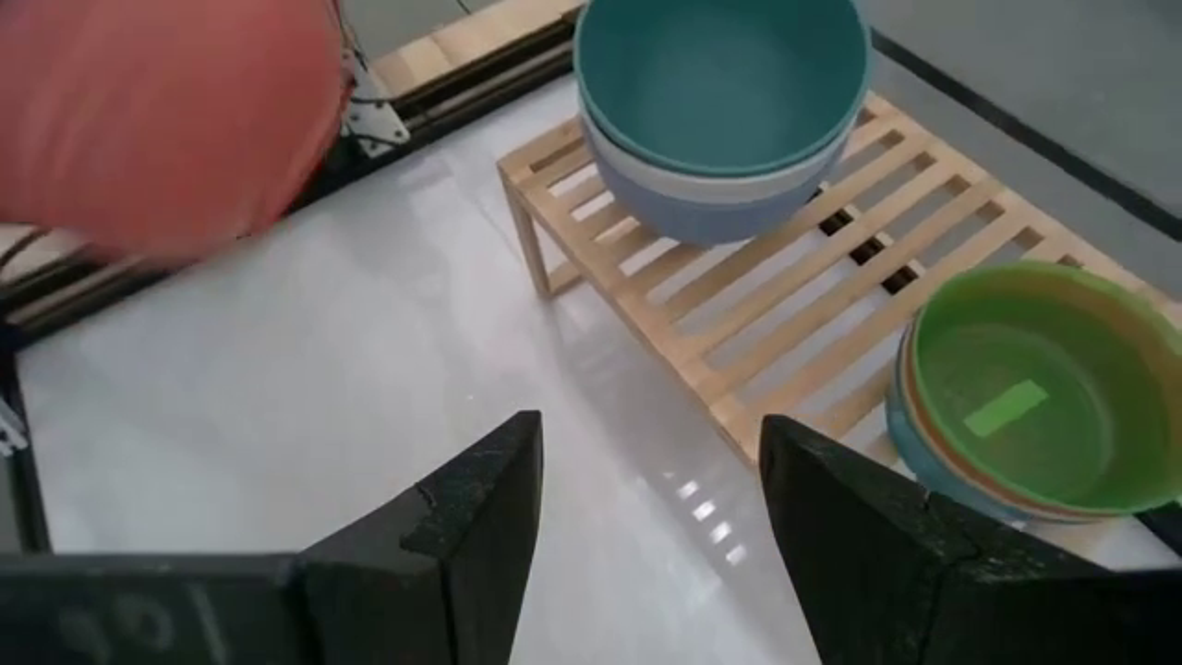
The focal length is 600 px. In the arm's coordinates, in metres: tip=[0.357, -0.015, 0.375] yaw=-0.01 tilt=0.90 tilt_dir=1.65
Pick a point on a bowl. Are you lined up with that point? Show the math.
Bowl: at (721, 82)
Where the gripper would land if lowered straight down: (670, 627)
Offset right in the image ≈ 0.046 m
Offset up in the image ≈ 0.261 m
Image right, in the arm's axes = (cos(yaw), sin(yaw)) = (cos(-0.01), sin(-0.01)) = (1.000, -0.010)
Image up, in the arm's axes = (-sin(yaw), cos(yaw)) = (0.010, 1.000)
Move = offset right * image right + offset up * image up = 0.046 * (1.000, -0.010) + 0.261 * (0.010, 1.000) = (0.049, 0.261) m
New position = tip + move = (0.357, -0.015) + (0.049, 0.261) = (0.406, 0.246) m
Length of the move = sqrt(0.049^2 + 0.261^2) = 0.266 m
Lined up (within 0.02 m)? 0.266 >= 0.02, so no
